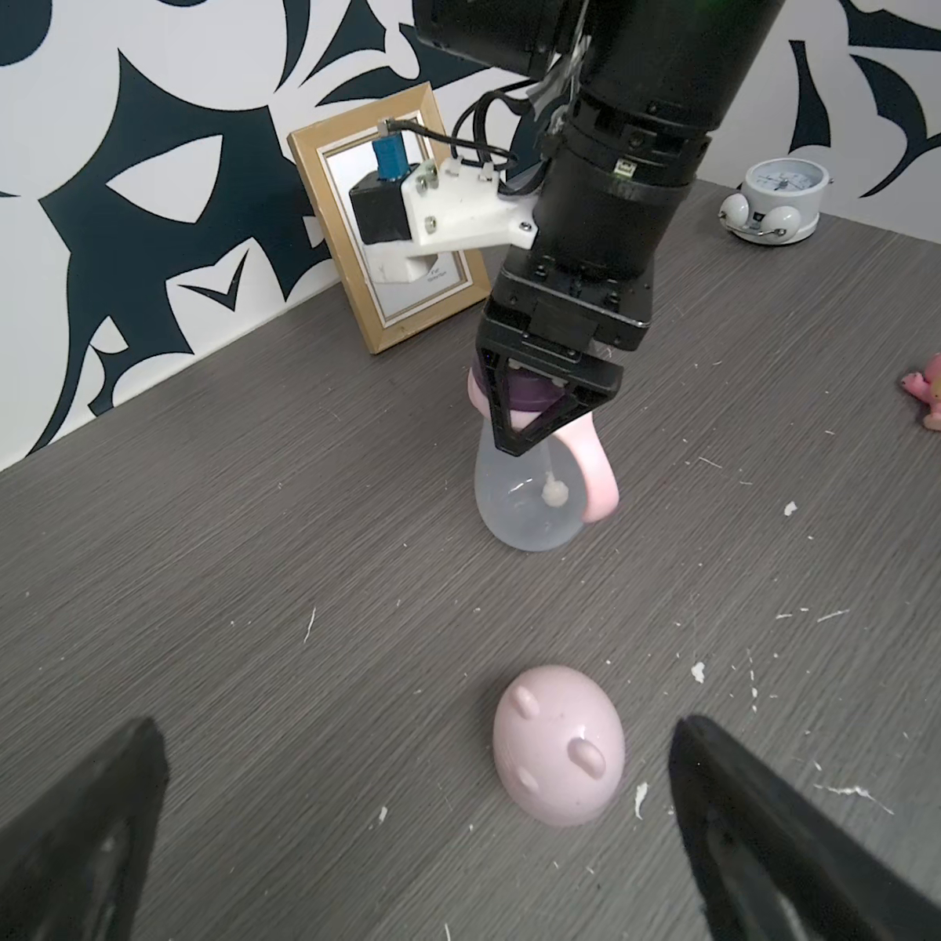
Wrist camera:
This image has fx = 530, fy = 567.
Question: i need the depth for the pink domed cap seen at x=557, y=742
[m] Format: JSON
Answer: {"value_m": 0.245}

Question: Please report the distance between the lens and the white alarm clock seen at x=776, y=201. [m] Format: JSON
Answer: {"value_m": 0.539}

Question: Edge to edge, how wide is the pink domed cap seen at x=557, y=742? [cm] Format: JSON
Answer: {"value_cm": 6.4}

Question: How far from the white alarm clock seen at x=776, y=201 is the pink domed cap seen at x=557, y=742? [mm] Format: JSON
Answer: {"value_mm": 563}

